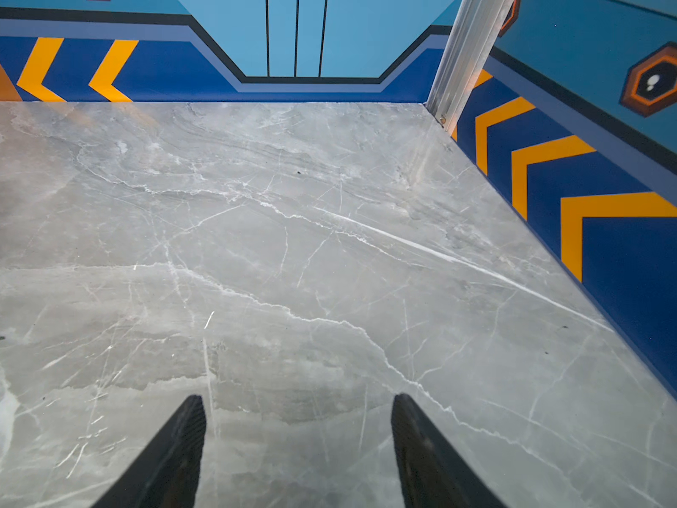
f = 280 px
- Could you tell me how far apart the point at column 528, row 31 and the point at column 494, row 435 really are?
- That's roughly 38.3 centimeters.
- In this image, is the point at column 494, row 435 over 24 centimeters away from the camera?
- no
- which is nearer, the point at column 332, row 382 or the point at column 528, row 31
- The point at column 332, row 382 is closer.
